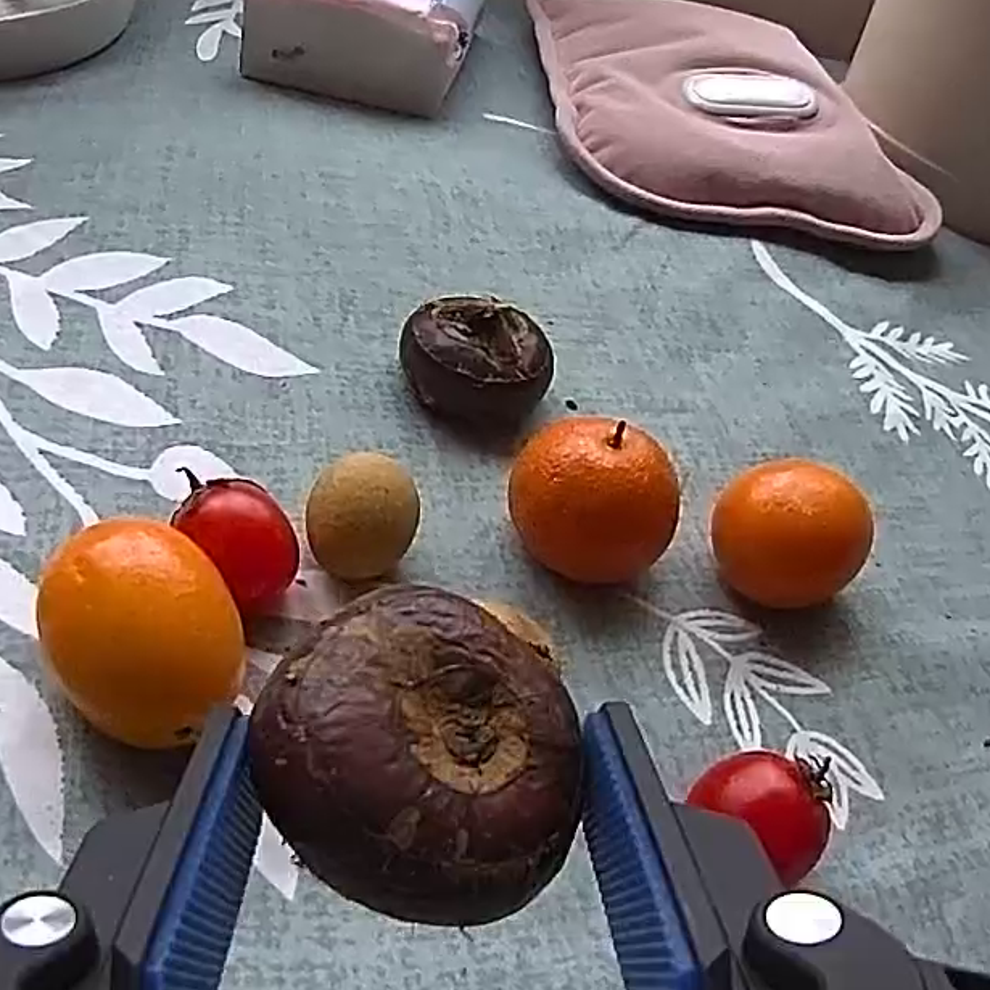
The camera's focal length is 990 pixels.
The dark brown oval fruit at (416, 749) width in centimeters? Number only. 3.9
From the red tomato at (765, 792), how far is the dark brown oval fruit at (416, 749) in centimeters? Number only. 9.5
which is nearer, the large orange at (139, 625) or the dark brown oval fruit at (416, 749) dark brown oval fruit
